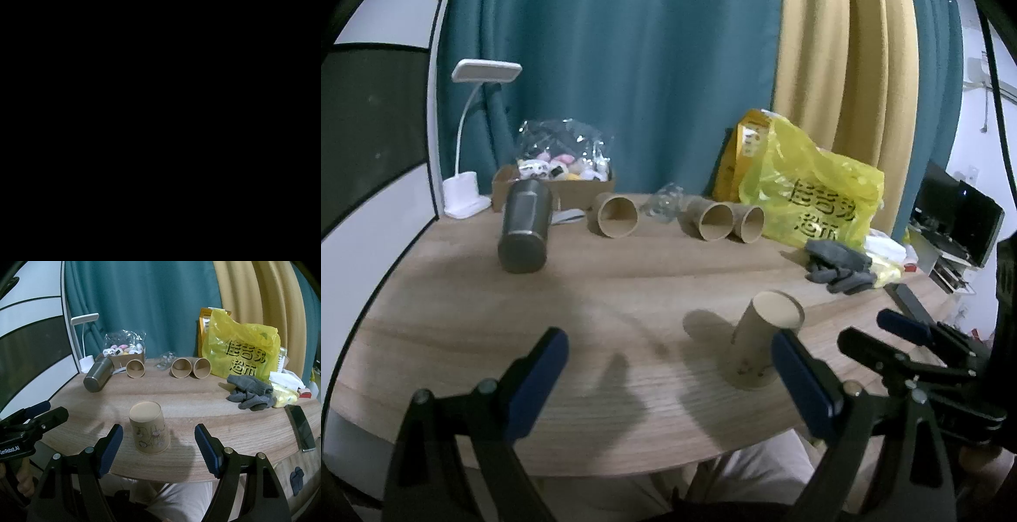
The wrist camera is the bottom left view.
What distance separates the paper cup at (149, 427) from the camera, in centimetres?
about 17.6 centimetres
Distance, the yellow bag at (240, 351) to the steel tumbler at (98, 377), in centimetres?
about 50.5 centimetres
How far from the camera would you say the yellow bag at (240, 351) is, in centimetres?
about 34.5 centimetres
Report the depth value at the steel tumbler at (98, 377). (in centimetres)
about 39.3 centimetres
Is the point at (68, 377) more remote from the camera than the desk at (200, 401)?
yes
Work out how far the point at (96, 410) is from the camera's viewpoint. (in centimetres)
about 32.6 centimetres
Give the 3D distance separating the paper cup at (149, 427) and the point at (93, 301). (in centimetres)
about 71.5 centimetres
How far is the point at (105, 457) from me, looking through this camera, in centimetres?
about 7.0 centimetres
